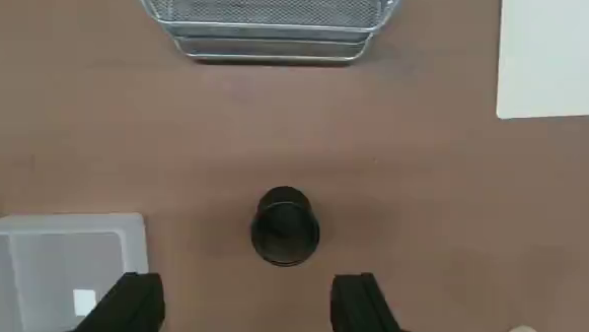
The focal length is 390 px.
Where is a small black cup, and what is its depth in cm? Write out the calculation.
Position in the image: (286, 227)
Edge pixels: (250, 226), (318, 226)
Apparent size = 318 - 250 = 68 px
Actual size ≈ 8.7 cm
Distance from the camera = focal length × actual size / apparent size = 390 × 8.7 / 68 = 49.9 cm
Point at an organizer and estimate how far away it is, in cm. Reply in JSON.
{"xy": [272, 22], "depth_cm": 40.5}
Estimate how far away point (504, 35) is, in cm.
55.2
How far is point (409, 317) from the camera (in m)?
0.627
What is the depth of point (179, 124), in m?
0.580
